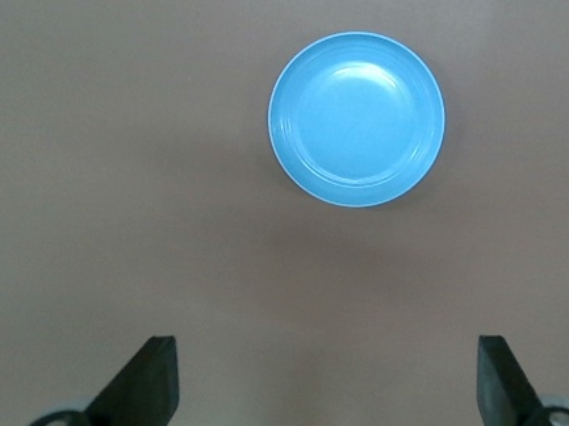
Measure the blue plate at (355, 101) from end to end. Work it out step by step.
Real size: about 19.7 cm
Opposite edges: (294, 57), (418, 181)
Size in pixels = sqrt((418 - 294)^2 + (181 - 57)^2) = 175 px
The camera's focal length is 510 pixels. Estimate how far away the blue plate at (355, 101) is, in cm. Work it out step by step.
Distance from the camera = focal length * real size / size in pixels = 510 * 19.7 / 175 = 57.4 cm
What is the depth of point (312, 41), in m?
0.578
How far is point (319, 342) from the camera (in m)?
0.649
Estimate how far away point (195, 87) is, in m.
0.585
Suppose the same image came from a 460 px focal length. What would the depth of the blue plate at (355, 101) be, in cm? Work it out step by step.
Distance from the camera = focal length * real size / size in pixels = 460 * 19.7 / 175 = 51.8 cm
